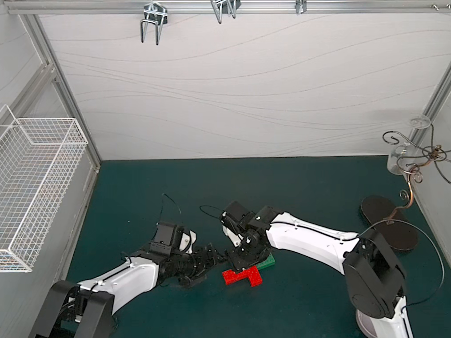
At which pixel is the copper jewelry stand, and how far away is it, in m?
(394, 224), 1.040 m
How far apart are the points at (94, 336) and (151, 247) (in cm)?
30.4
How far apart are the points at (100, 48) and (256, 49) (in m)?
0.45
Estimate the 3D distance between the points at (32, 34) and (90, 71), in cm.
16.3
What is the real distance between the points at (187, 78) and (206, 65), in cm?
7.9
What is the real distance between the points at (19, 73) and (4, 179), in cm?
29.4
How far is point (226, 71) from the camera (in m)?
0.98
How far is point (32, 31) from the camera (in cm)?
85.9
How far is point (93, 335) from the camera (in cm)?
44.2
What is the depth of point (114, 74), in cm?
99.1
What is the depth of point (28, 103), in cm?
81.8
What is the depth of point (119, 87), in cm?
102.4
